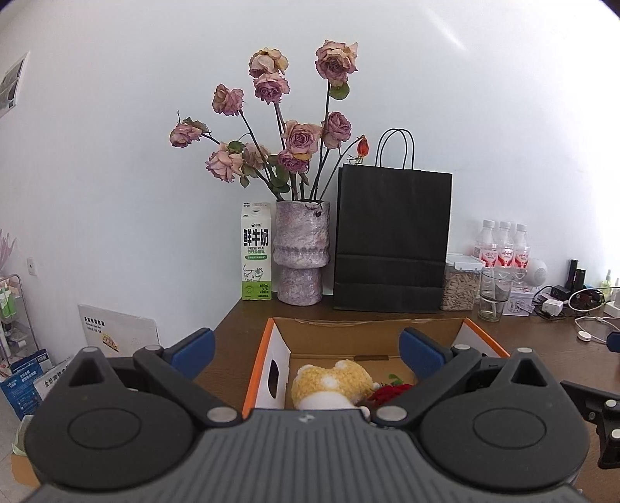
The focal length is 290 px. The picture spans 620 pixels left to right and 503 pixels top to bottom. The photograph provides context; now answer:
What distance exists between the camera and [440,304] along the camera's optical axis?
25.65 inches

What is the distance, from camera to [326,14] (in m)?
0.595

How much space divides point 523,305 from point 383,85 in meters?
0.670

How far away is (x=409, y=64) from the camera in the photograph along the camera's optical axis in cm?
61.1

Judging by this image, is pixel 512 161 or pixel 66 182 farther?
pixel 66 182

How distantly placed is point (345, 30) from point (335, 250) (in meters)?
0.608

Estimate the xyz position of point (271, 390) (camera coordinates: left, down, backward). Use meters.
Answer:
(0.042, 0.152, -0.309)

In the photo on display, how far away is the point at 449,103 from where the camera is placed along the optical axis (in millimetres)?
625

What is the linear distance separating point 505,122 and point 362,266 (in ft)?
1.957

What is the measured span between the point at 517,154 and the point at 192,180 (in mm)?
932

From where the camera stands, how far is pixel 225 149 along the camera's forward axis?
0.505m

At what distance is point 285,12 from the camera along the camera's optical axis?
23.75 inches

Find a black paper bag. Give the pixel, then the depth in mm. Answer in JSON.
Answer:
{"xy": [391, 244], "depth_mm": 622}

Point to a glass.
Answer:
(494,294)

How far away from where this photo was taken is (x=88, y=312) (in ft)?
2.917

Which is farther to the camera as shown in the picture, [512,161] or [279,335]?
[512,161]

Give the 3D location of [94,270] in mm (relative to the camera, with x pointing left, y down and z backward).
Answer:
(776, 41, -847)

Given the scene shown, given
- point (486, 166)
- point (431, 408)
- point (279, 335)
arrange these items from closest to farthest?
point (431, 408), point (279, 335), point (486, 166)

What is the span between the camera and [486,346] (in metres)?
0.357

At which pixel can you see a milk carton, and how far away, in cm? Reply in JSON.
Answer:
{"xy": [256, 255], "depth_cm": 66.8}
